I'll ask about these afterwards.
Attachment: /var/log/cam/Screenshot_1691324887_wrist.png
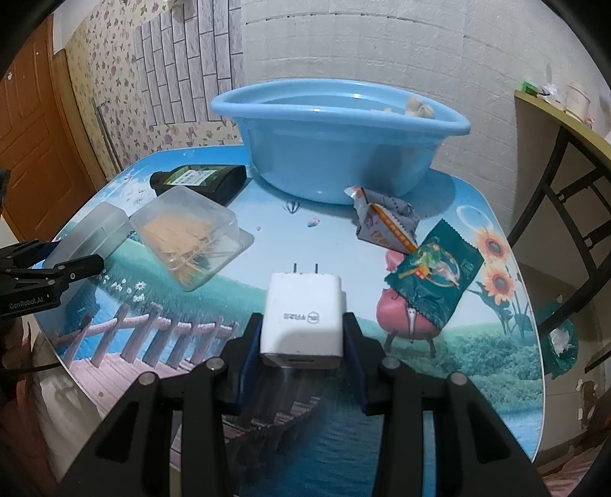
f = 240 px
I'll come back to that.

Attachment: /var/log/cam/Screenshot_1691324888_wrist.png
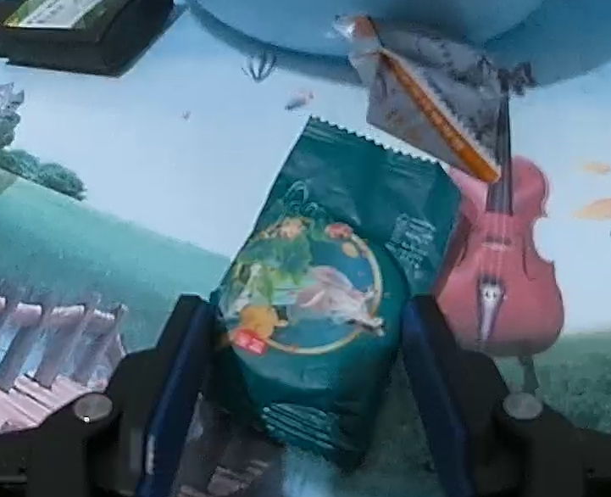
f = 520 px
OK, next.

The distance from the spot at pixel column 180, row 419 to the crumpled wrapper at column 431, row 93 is 0.122 m.
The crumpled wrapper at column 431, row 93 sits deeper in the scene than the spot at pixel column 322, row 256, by 0.027 m.
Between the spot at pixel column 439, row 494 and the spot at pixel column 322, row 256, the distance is 0.067 m.
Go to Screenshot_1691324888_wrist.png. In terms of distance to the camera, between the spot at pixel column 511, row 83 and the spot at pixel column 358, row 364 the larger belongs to the spot at pixel column 511, row 83.
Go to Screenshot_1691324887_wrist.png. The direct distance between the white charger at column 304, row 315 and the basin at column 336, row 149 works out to 0.108 m.
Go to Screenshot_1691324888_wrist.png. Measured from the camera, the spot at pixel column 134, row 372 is 0.089 m away.
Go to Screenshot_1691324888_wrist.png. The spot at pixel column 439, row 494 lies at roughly 0.114 m from the camera.
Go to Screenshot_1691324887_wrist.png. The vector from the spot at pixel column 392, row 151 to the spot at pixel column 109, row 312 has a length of 0.241 m.
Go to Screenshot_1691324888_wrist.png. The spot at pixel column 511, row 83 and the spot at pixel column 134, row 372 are 0.177 m apart.
